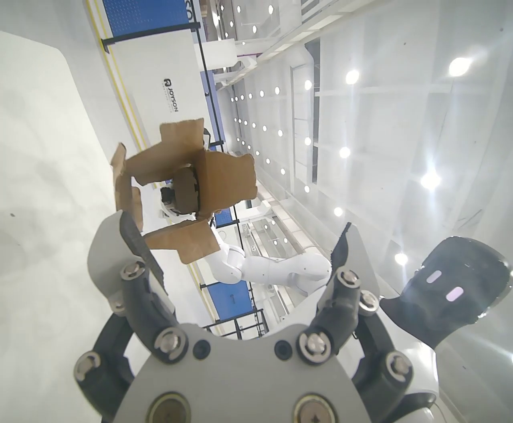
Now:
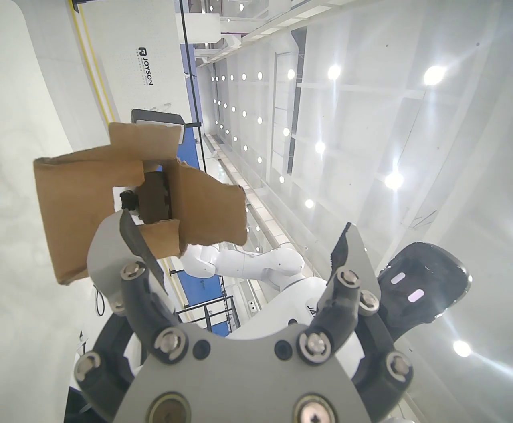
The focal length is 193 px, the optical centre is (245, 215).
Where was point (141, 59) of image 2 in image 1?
[166, 89]
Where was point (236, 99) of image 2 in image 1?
[256, 115]
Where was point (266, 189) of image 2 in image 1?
[291, 200]
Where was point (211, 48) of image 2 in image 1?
[229, 71]
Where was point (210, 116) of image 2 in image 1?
[232, 134]
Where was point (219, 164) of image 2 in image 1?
hidden
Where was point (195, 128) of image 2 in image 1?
[218, 146]
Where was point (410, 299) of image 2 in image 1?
[448, 298]
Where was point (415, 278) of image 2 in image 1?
[453, 276]
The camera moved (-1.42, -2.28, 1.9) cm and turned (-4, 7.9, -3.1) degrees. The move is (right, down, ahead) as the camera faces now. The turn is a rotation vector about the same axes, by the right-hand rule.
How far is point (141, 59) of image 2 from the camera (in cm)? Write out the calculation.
In image 1: (166, 89)
Lens distortion: too large to triangulate
Depth by eye ≈ 215.5 cm
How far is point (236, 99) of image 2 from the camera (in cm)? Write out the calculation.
In image 1: (256, 115)
Lens distortion: small
With the camera's turn undone = (256, 115) rotated by (4, -7.9, 3.1) degrees = (235, 97)
Parallax in y = 97 - 99 = -2 px, too small to triangulate
Depth by eye ≈ 726.7 cm
